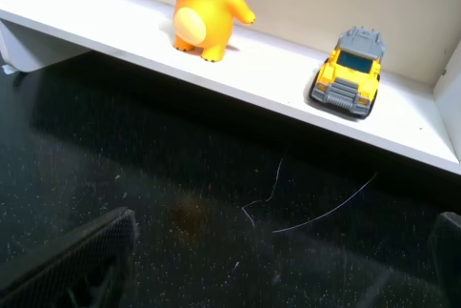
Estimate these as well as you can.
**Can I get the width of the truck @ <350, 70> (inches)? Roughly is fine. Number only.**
2

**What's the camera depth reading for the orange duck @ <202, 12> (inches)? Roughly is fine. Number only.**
12

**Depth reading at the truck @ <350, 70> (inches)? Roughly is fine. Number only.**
12

